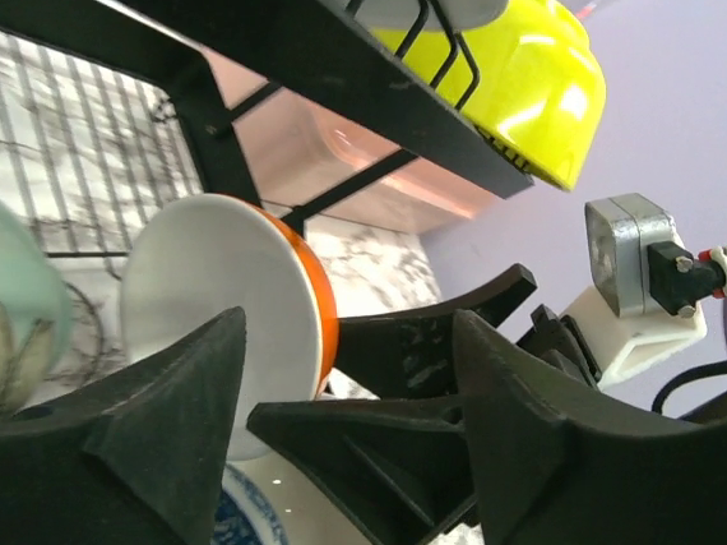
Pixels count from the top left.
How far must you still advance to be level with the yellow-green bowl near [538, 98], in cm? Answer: 7.0
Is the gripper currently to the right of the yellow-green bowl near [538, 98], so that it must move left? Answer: No
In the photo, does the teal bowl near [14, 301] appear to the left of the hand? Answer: Yes
